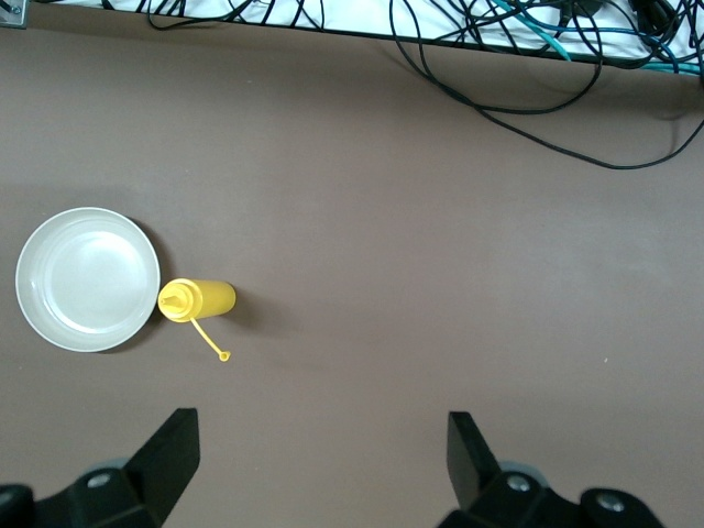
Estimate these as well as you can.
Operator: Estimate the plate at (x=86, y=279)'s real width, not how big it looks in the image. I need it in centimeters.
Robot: I'd estimate 19.6 cm.
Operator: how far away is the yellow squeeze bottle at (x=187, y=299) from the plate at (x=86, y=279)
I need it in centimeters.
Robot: roughly 24.9 cm
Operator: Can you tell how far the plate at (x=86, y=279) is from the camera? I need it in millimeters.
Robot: Roughly 597 mm from the viewpoint.
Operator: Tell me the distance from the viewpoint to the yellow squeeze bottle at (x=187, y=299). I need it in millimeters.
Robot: Around 452 mm.
